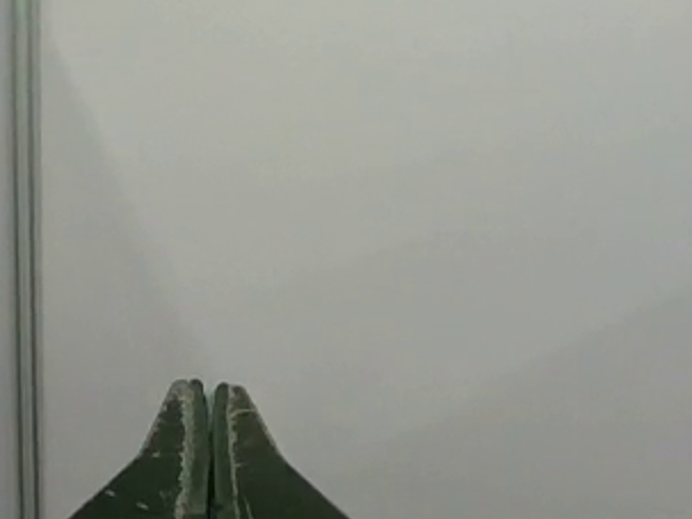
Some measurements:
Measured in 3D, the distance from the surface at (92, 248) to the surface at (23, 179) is 0.136 m.
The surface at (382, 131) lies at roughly 0.905 m from the camera.
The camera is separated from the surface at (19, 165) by 1.126 m.
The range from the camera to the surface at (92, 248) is 1.106 m.
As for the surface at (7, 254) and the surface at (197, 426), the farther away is the surface at (7, 254).
